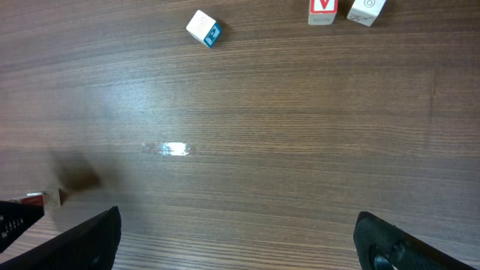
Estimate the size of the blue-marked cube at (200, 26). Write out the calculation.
Physical size ≈ 4.0 cm
Opposite edges: (191, 20), (217, 37)
Apparent size = sqrt((217 - 191)^2 + (37 - 20)^2) = 31 px
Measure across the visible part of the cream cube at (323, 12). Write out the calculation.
Physical size ≈ 3.1 cm
Opposite edges: (309, 12), (336, 12)
Apparent size = 336 - 309 = 27 px
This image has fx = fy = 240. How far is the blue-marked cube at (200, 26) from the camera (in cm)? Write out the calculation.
Distance = focal length * physical size / apparent size = 240 * 4.0 / 31 = 31.0 cm
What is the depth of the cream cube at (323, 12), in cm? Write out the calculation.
Distance = focal length * physical size / apparent size = 240 * 3.1 / 27 = 27.6 cm
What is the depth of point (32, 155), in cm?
40.6
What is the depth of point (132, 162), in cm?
36.7
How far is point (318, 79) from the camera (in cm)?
31.3
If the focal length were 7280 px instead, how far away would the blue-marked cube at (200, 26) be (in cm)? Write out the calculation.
Distance = focal length * physical size / apparent size = 7280 * 4.0 / 31 = 939.4 cm
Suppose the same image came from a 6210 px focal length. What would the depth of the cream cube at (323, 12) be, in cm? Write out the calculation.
Distance = focal length * physical size / apparent size = 6210 * 3.1 / 27 = 713.0 cm
